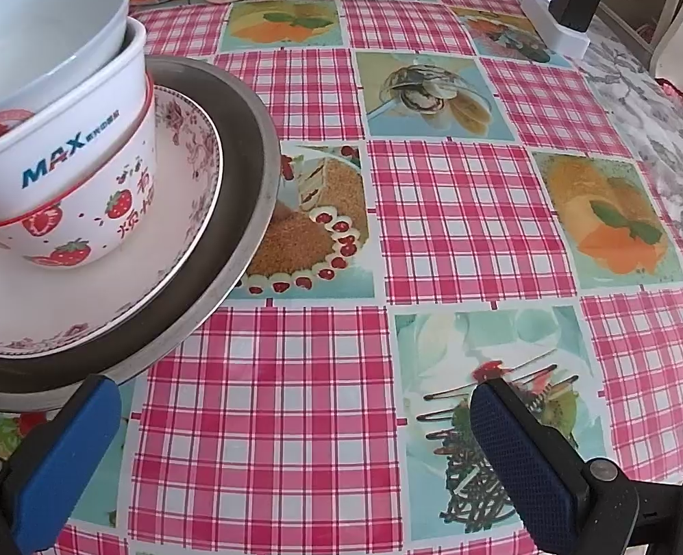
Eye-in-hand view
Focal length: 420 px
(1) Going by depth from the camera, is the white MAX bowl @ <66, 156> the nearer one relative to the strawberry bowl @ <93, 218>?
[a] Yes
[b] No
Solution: a
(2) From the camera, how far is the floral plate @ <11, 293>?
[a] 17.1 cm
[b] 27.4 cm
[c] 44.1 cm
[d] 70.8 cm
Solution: a
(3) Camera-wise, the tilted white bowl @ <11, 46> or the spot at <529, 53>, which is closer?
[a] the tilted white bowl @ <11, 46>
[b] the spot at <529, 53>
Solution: a
